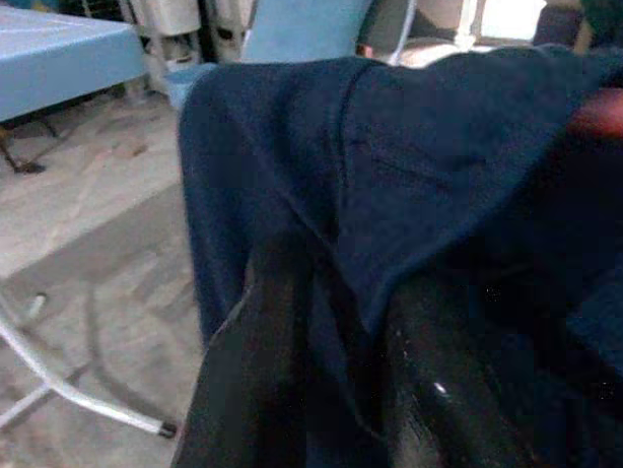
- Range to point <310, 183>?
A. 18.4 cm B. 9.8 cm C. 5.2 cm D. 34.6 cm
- B.
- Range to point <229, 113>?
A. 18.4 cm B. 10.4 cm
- B.
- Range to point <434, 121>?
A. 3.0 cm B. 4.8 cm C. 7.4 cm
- C.
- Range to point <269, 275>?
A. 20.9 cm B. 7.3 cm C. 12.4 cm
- B.
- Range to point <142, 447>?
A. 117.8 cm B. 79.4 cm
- B.
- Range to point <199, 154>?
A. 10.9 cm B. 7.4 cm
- A.
